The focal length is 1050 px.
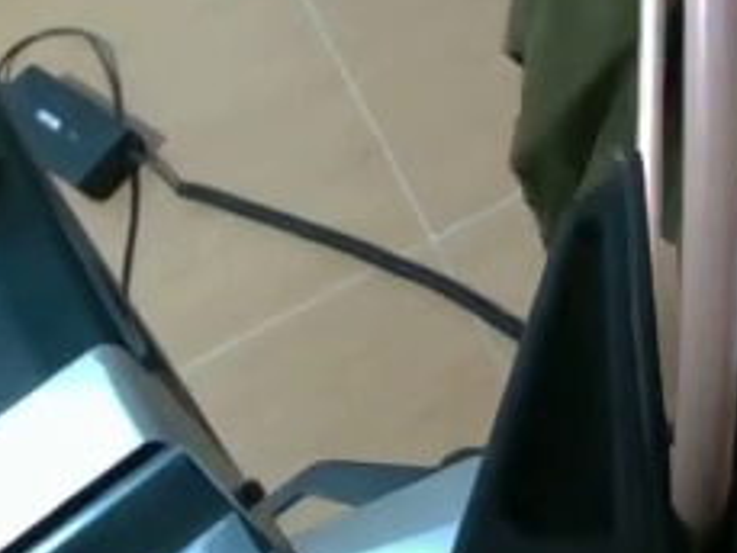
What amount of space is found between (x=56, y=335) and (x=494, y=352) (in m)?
0.72

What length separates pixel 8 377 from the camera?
1.503 ft

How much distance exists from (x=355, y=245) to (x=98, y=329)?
2.562 feet

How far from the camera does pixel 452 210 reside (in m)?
1.21

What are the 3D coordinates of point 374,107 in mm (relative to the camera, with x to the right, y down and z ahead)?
(15, -206, 1303)

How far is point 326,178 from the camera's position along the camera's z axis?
1.29 metres

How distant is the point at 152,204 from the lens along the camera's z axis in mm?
1363

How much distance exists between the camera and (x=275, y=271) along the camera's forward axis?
1262 mm

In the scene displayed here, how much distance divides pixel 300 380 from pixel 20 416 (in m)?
0.75

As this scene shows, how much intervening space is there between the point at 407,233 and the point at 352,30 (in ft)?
0.99

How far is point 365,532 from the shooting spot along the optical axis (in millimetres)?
847

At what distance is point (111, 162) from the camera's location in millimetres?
1370

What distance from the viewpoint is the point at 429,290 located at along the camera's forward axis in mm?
1180

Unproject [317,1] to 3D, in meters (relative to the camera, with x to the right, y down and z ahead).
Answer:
(-0.059, -0.357, 1.394)

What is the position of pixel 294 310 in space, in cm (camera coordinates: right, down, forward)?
(-7.5, 3.8, 123.3)

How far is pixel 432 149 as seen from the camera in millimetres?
1252

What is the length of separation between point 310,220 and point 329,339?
156 millimetres
